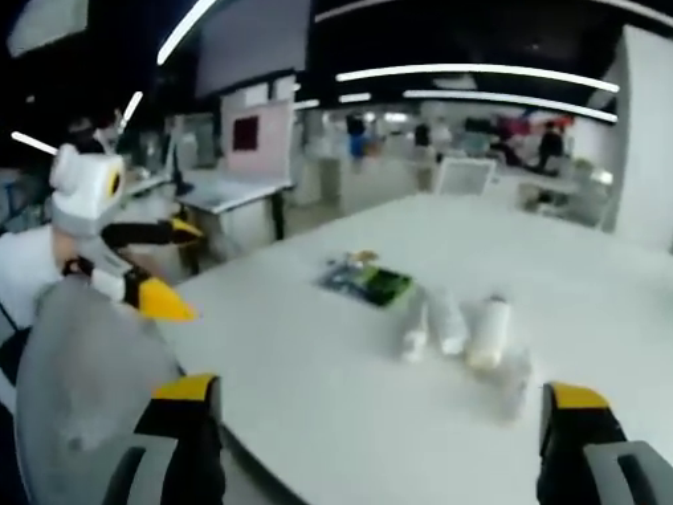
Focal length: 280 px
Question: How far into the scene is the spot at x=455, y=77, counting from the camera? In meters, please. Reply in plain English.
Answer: The range from the camera to the spot at x=455, y=77 is 3.338 m.

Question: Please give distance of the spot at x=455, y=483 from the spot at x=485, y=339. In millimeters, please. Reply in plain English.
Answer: The real-world distance between the spot at x=455, y=483 and the spot at x=485, y=339 is approximately 180 mm.

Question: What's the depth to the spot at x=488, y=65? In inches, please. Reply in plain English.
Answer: The estimated depth of the spot at x=488, y=65 from the camera is 116.0 in.

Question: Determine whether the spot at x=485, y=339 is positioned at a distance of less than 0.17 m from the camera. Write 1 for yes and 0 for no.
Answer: 0

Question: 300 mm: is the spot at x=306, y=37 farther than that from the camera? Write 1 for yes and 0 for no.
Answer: 1

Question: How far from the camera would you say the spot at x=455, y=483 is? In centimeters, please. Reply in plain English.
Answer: From the lens, the spot at x=455, y=483 is about 17.2 cm away.

